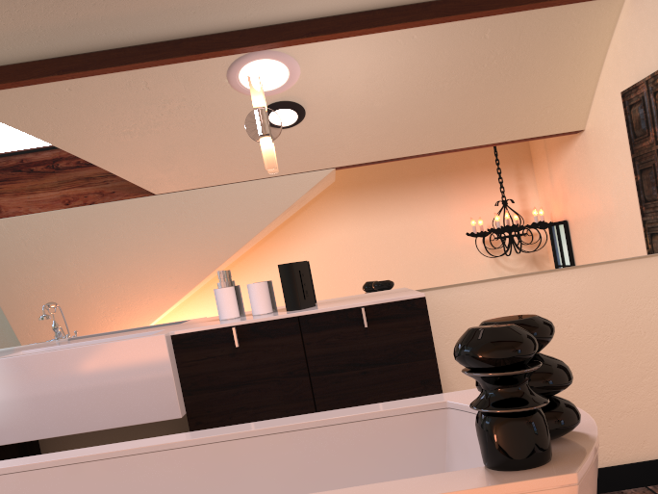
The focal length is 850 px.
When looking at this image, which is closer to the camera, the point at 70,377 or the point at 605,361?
the point at 70,377

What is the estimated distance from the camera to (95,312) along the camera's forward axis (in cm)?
308

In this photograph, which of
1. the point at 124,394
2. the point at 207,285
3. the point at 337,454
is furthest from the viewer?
the point at 207,285

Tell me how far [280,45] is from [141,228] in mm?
821

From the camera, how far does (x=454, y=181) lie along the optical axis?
3.08 meters

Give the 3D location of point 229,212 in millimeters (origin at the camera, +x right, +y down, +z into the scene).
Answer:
(-357, -123, 3082)

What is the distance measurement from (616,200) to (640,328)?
47 centimetres

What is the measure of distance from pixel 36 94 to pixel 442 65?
1.45 metres

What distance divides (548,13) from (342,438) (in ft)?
6.41

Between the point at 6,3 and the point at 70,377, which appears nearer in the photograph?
the point at 70,377

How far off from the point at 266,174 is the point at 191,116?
34 centimetres

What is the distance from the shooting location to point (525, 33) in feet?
10.2

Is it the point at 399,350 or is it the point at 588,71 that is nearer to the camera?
the point at 399,350

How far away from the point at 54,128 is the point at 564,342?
199cm

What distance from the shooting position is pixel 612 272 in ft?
10.1

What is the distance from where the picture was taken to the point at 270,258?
3.08 m

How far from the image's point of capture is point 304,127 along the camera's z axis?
10.2 ft

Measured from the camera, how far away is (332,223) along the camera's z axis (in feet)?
10.1

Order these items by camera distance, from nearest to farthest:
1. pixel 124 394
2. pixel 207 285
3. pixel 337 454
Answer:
pixel 337 454 → pixel 124 394 → pixel 207 285

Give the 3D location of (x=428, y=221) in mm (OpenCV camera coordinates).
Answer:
(359, -92, 3080)

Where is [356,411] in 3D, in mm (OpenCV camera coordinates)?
(60, 362, 1856)

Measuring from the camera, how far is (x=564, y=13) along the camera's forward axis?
312 cm

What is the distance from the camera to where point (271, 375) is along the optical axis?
2711 mm
